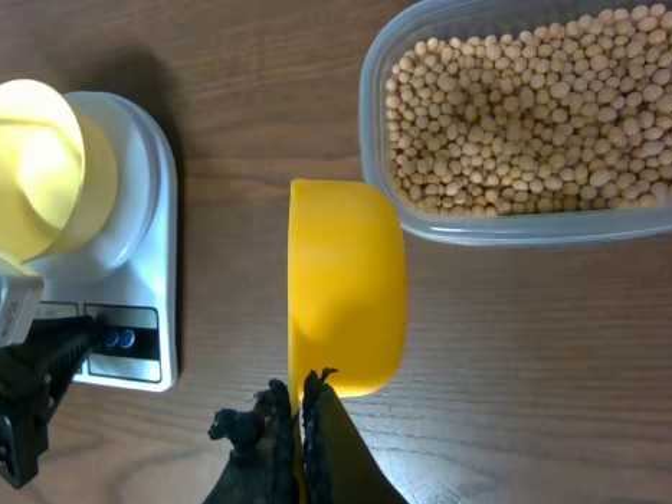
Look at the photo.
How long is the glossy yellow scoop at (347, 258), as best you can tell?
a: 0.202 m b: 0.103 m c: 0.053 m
c
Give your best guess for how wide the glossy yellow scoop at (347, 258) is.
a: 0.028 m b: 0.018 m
a
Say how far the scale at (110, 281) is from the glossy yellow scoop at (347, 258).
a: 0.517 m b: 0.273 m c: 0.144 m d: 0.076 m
b
